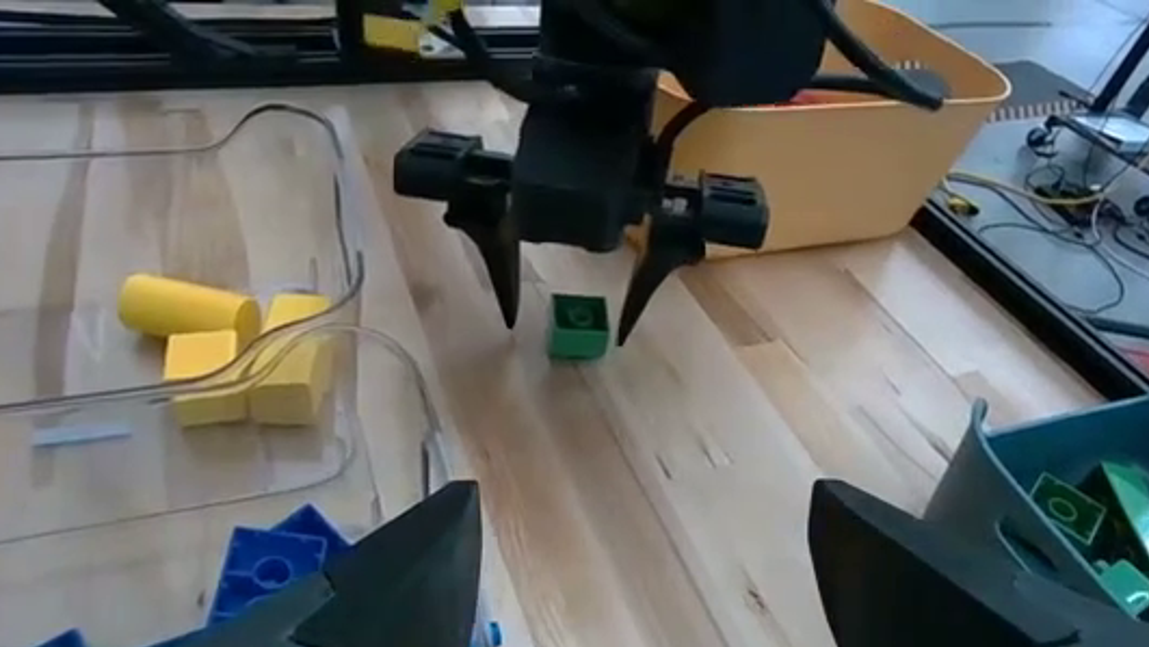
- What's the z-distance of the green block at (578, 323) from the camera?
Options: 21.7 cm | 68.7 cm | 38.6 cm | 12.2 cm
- 38.6 cm
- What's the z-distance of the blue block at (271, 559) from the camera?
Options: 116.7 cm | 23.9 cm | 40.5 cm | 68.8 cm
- 23.9 cm
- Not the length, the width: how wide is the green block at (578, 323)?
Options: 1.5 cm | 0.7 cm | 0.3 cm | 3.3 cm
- 3.3 cm
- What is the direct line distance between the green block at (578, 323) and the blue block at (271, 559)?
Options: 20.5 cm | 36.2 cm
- 20.5 cm
